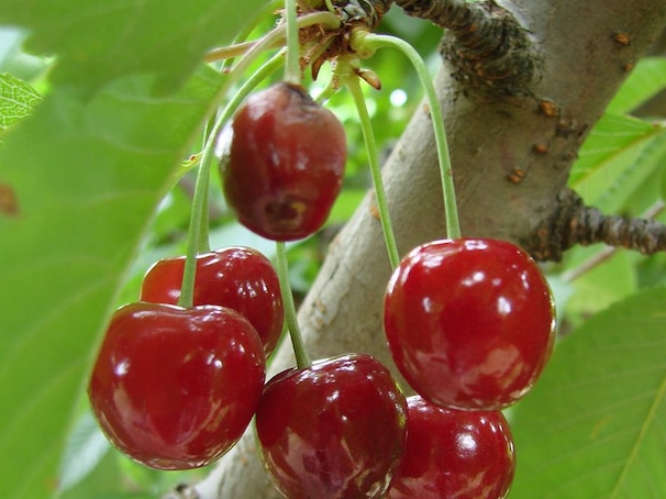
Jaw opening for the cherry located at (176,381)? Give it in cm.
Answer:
2.3 cm.
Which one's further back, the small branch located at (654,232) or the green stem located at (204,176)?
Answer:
The small branch.
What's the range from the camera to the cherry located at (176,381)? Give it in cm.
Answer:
16.7 cm.
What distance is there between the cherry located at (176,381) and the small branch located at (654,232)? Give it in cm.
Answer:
11.4 cm.
